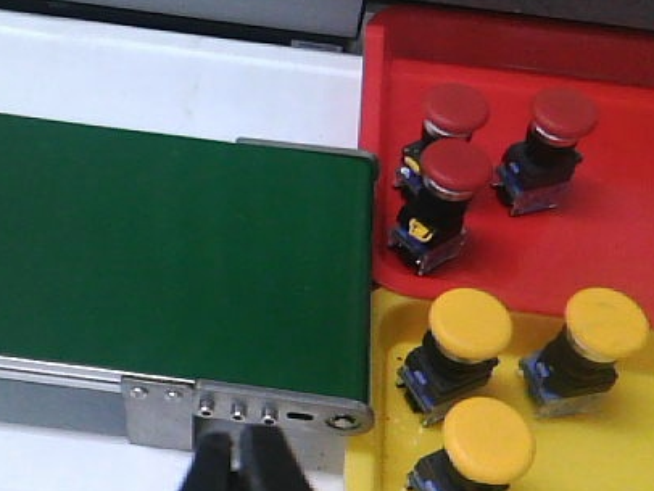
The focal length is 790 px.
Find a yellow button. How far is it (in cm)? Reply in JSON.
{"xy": [488, 440], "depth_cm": 33.2}
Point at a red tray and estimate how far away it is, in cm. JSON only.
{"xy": [653, 222], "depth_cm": 50.5}
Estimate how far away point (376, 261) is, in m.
0.444
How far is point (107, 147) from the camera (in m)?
0.431
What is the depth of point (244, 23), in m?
0.597
